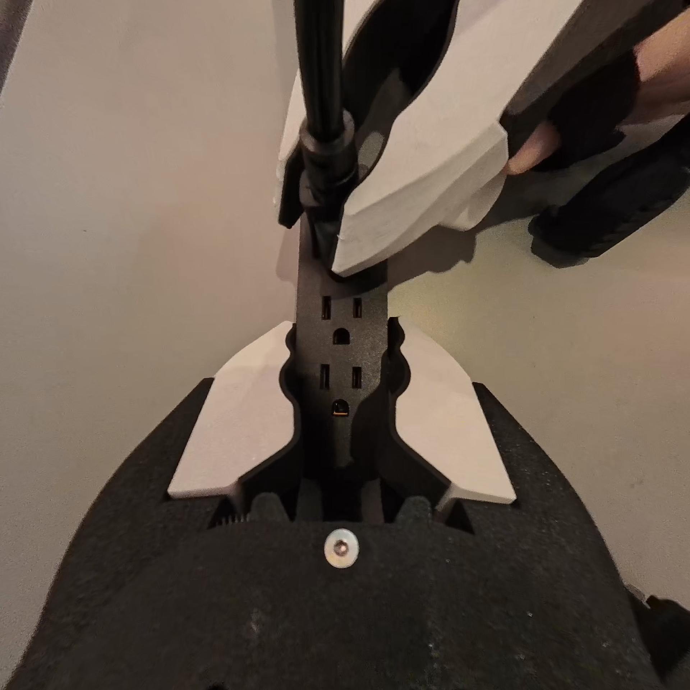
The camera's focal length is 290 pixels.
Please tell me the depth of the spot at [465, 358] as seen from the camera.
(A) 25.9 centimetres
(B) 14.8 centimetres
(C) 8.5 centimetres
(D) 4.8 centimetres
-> (B) 14.8 centimetres
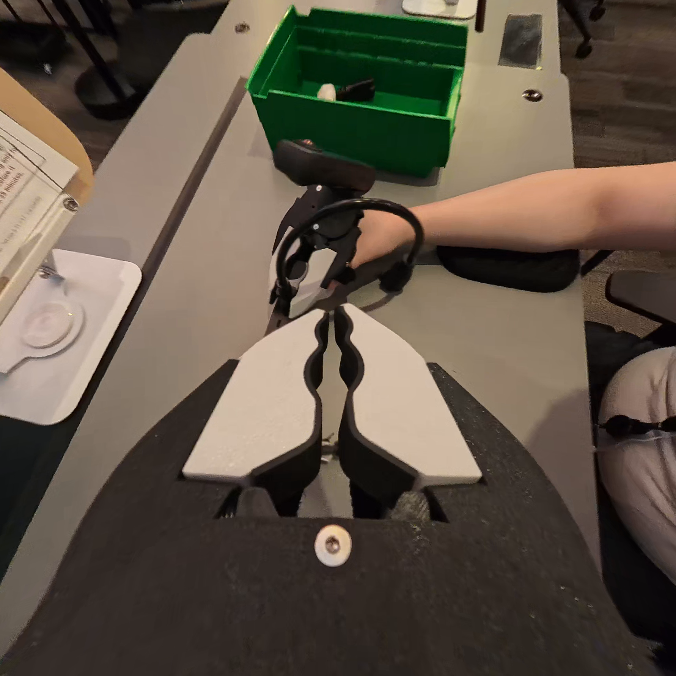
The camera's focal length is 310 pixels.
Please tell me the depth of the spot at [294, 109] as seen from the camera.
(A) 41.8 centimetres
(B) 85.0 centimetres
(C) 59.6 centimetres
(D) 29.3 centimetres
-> (A) 41.8 centimetres
